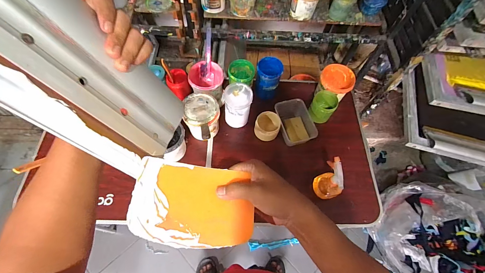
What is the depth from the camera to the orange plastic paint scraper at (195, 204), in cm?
29.0
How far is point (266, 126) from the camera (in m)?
0.852
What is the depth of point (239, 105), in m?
0.830
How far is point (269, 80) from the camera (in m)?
0.888
